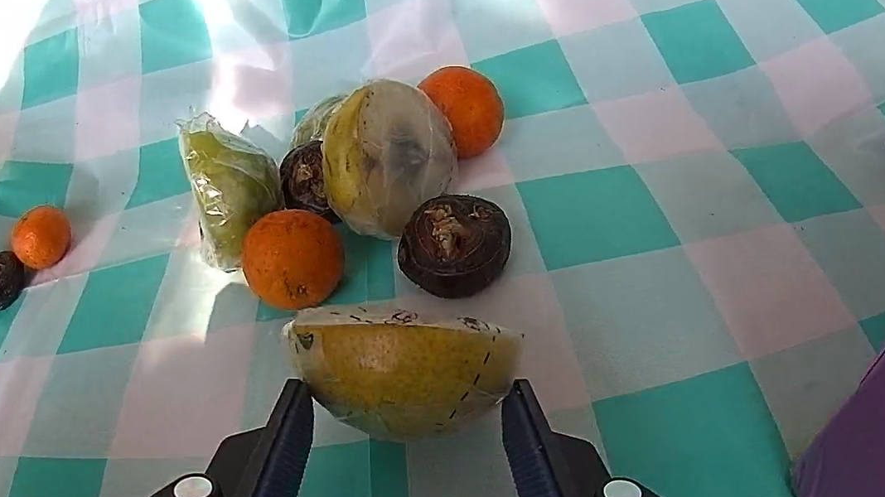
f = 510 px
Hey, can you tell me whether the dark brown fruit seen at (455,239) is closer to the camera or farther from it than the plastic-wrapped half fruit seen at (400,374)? farther
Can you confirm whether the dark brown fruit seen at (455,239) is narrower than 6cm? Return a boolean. True
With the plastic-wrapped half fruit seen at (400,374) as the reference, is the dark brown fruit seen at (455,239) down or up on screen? up
